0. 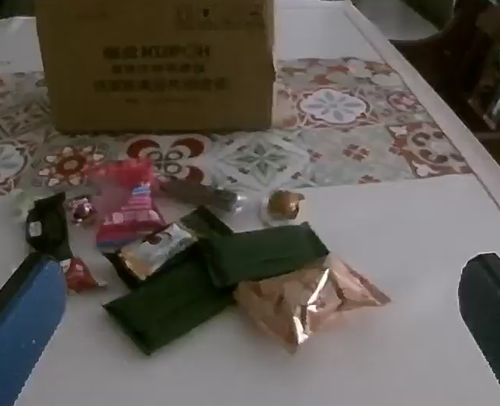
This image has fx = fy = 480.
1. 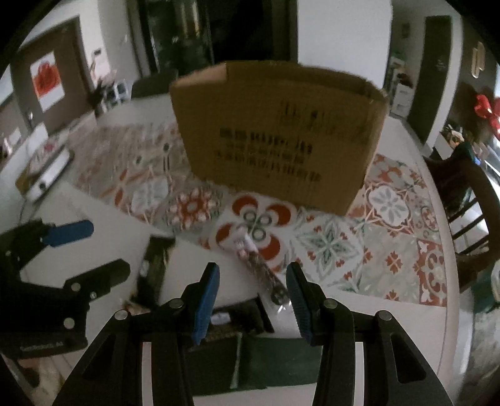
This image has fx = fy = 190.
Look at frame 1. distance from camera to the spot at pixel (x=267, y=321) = 0.15 m
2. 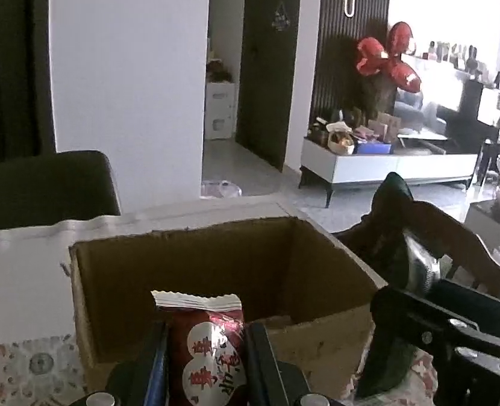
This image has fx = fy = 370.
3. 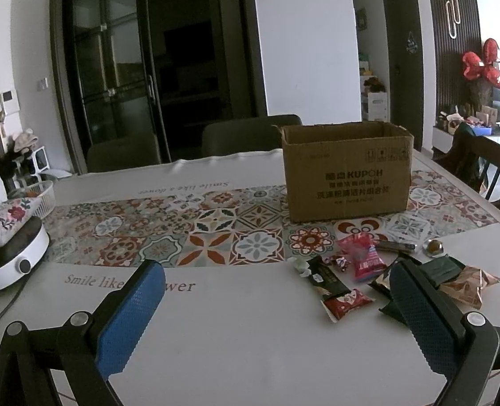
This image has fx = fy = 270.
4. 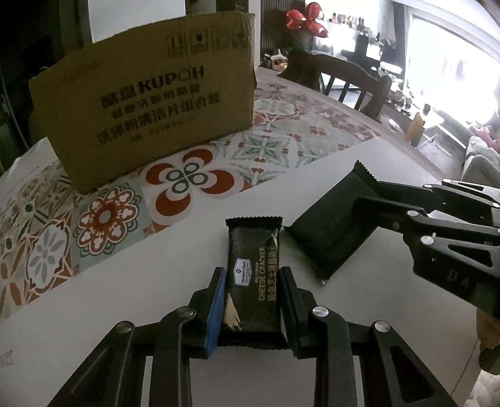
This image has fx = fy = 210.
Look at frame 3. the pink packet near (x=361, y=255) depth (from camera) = 0.35 m
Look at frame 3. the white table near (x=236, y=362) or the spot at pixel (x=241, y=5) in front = the white table near (x=236, y=362)
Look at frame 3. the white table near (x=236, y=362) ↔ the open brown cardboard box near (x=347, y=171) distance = 0.34 m
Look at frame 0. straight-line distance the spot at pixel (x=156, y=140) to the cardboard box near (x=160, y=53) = 0.09 m
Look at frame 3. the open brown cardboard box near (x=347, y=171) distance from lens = 0.43 m
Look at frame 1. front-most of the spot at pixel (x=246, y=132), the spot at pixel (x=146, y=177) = the spot at pixel (x=246, y=132)
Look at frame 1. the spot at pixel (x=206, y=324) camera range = 0.08 m
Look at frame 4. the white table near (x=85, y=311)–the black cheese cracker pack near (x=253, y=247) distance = 0.14 m
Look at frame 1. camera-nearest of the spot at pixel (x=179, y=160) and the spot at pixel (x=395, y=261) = the spot at pixel (x=395, y=261)
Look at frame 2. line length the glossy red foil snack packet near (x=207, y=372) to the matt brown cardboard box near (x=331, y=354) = 0.21 m
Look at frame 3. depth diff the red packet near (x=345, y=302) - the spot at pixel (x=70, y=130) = -1.43 m
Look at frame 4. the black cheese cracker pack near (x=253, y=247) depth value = 0.13 m
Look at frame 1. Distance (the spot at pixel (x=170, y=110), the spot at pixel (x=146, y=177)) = 0.36 m
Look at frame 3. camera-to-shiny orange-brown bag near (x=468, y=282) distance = 0.24 m
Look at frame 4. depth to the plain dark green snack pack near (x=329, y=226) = 0.13 m
